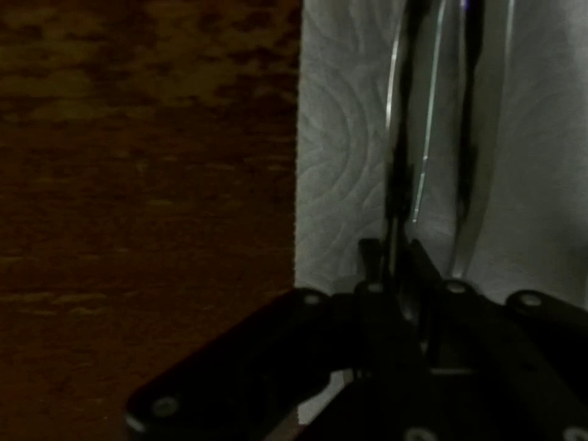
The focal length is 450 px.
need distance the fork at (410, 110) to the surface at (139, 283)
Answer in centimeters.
11.7 centimeters
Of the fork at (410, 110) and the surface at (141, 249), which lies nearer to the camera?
the fork at (410, 110)
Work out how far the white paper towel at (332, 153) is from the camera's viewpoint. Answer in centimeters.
14.9 centimeters
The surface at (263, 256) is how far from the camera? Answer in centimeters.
17.2 centimeters
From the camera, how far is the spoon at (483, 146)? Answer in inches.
5.9 inches
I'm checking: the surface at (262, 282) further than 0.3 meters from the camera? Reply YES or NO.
NO
